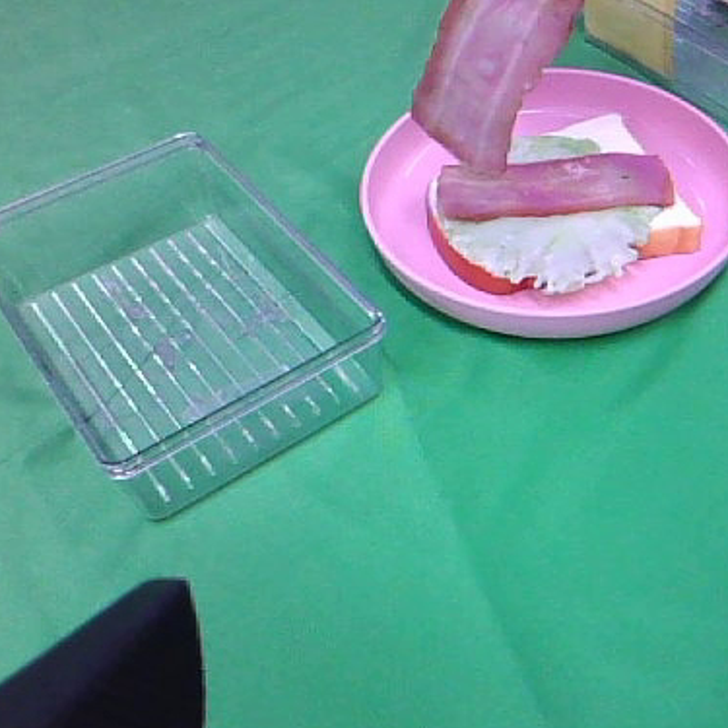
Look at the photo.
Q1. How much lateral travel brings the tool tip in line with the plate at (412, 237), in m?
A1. Looks like 0.044 m to the left.

